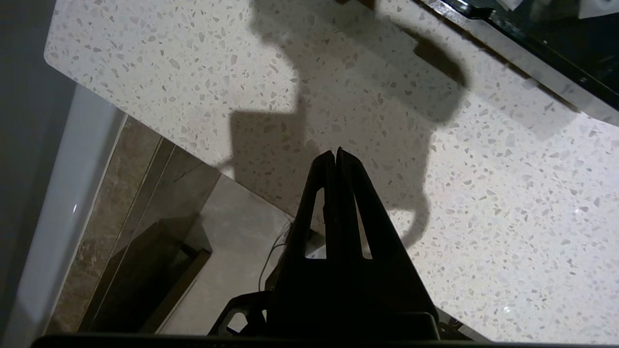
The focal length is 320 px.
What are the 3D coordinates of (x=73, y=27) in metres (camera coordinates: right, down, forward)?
(-0.139, -0.089, 0.183)

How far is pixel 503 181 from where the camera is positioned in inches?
7.12

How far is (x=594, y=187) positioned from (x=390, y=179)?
0.368 ft

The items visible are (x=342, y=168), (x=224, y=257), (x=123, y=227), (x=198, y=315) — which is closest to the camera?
(x=342, y=168)

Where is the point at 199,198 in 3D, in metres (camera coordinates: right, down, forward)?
(-0.379, 0.066, 1.082)

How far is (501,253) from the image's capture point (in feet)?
0.646

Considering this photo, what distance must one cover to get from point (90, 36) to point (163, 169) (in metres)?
0.420

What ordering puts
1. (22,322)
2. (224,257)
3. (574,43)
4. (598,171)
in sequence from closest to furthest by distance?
(574,43)
(598,171)
(22,322)
(224,257)

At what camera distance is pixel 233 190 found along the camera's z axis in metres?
1.189

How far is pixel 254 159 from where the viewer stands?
19.8 centimetres

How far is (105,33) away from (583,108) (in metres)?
0.262

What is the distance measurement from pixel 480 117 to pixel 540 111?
30 mm

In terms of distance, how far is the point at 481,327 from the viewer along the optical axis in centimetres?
21.8

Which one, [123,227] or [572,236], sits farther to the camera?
[123,227]

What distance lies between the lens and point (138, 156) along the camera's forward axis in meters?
0.498

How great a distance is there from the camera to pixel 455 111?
171 mm

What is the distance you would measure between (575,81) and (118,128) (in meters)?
0.531

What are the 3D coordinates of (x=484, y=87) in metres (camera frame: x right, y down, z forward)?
(0.093, -0.049, 0.165)

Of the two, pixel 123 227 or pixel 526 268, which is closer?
pixel 526 268

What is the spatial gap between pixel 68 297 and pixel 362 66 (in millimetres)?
754

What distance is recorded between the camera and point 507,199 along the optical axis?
184mm

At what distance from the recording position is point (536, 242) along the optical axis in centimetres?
19.1

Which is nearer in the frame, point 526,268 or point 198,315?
point 526,268
